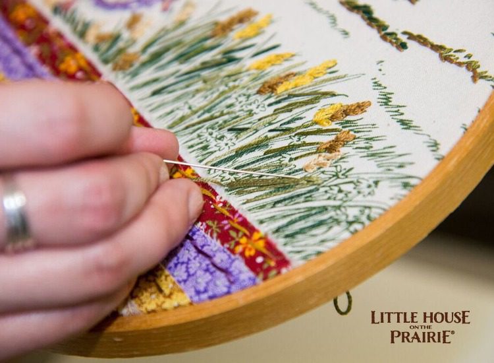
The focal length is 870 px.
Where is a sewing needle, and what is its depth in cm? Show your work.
Pixel: (226, 169)
Endpoints: (163, 160), (297, 177)
Span in pixels = sqrt((297 - 163)**2 + (177 - 160)**2) = 135 px
Actual span ~ 3.3 cm
Distance from the camera = focal length * actual span / span in pixels = 870 * 3.3 / 135 = 21.3 cm
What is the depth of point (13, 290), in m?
0.17
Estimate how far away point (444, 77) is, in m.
0.21
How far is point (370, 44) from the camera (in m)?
0.23
